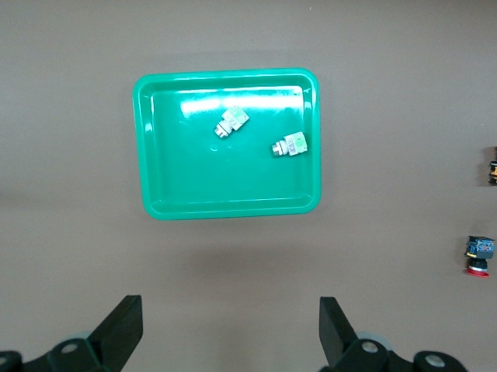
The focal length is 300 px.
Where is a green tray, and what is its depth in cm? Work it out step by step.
Pixel: (197, 174)
Edges: (137, 148), (319, 140)
Size in pixels = √((319 − 137)² + (148 − 140)²) = 182 px
True size ≈ 33.4 cm
Distance from the camera = focal length × true size ÷ size in pixels = 300 × 33.4 ÷ 182 = 55.1 cm
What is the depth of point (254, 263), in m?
0.61
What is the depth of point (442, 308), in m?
0.63
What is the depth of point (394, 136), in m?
0.58
